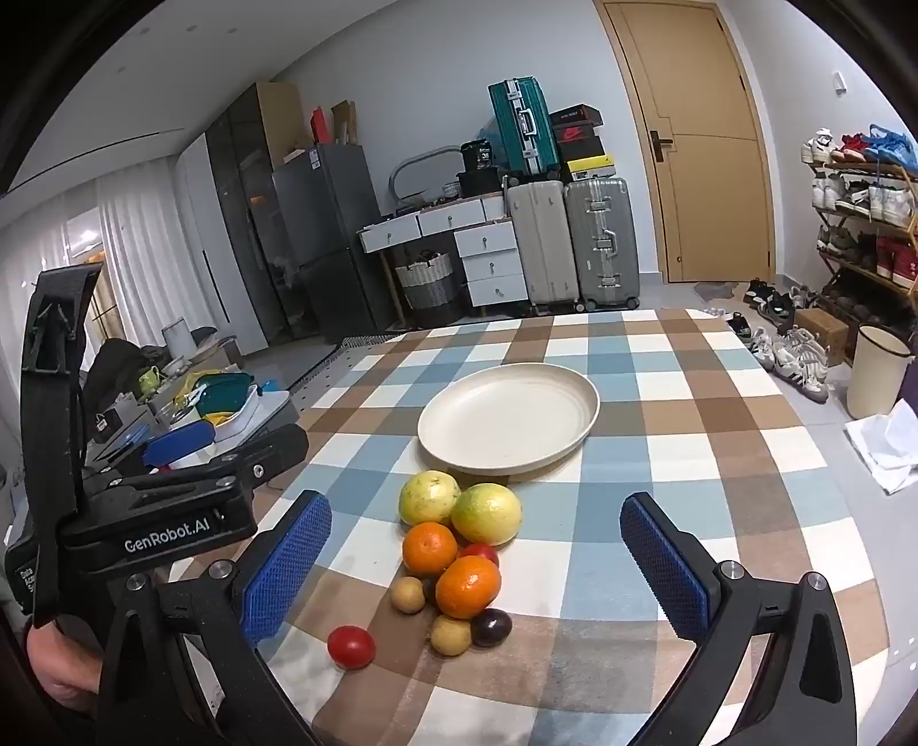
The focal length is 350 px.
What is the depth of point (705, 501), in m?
0.260
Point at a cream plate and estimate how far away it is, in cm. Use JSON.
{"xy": [514, 418], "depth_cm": 43.9}
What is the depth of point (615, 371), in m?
0.484
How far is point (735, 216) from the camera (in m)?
1.913
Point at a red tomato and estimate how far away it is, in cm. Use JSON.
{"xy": [351, 648], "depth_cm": 19.5}
